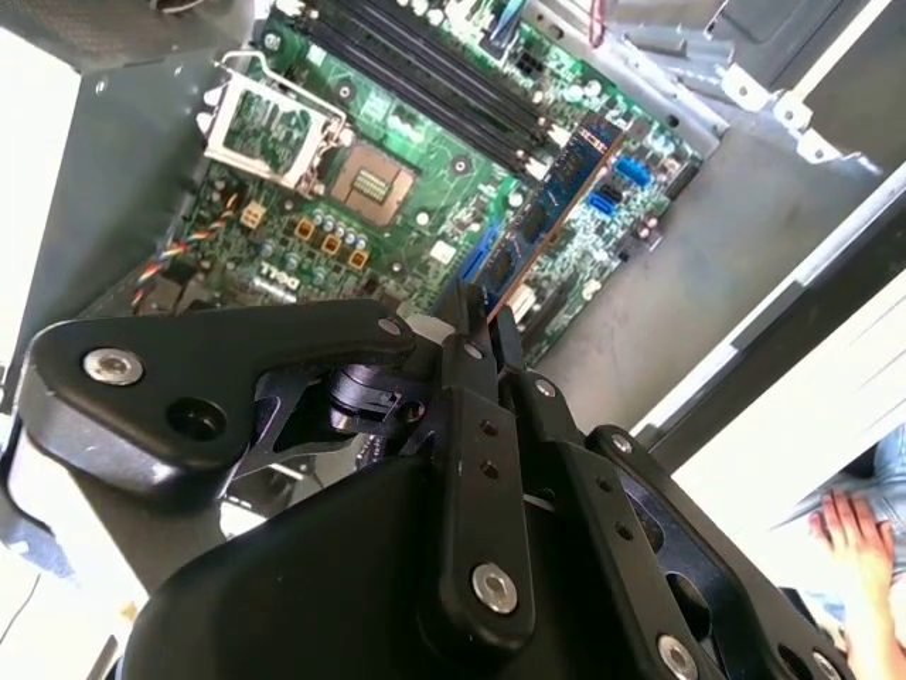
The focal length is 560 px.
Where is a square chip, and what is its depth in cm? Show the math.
Position in the image: (373, 184)
Opposite edges: (342, 166), (401, 203)
Apparent size = sqrt((401 - 342)^2 + (203 - 166)^2) = 70 px
Actual size ≈ 4.0 cm
Depth = focal length * actual size / apparent size = 560 * 4.0 / 70 = 32.0 cm
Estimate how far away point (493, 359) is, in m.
0.126
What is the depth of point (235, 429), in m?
0.072
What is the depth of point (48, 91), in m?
0.176
